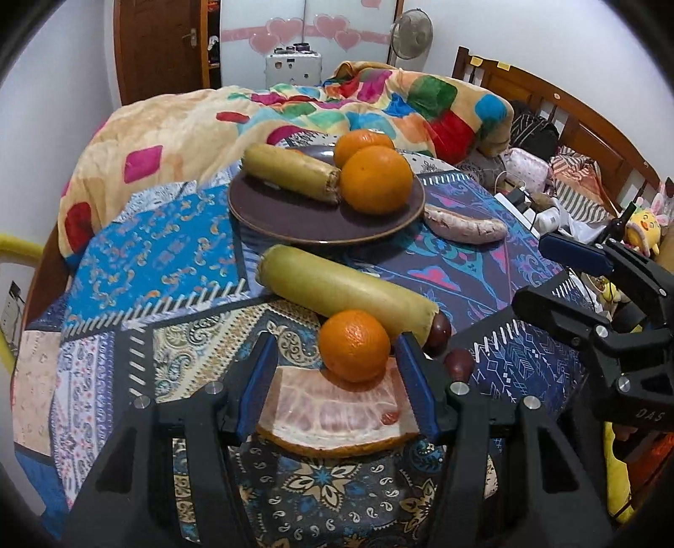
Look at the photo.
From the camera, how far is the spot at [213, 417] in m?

0.060

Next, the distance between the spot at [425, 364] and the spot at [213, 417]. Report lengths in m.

0.076

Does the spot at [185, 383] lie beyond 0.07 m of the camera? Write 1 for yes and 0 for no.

1

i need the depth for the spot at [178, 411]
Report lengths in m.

0.063

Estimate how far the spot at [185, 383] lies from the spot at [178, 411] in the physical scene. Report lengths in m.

0.077

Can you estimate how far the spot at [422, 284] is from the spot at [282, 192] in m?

0.158

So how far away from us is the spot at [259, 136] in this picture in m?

0.392

